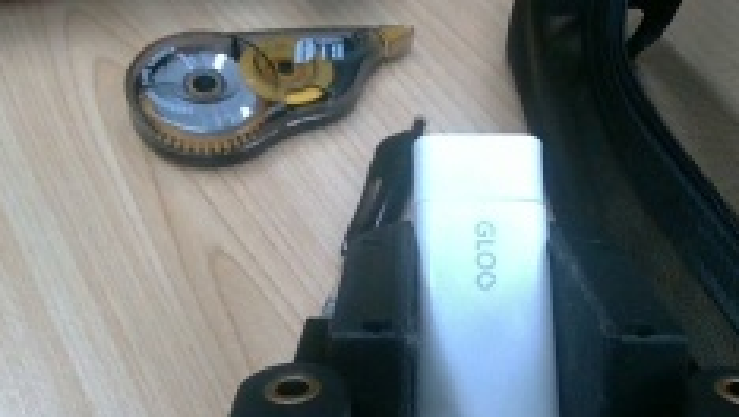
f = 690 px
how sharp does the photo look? a bit soft and grainy
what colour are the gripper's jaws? the jaws are black.
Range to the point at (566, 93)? 17.9 cm
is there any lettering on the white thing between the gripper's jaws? yes, it has lettering printed on it.
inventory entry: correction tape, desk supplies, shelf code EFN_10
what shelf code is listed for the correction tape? the shelf code listed is EFN_10.
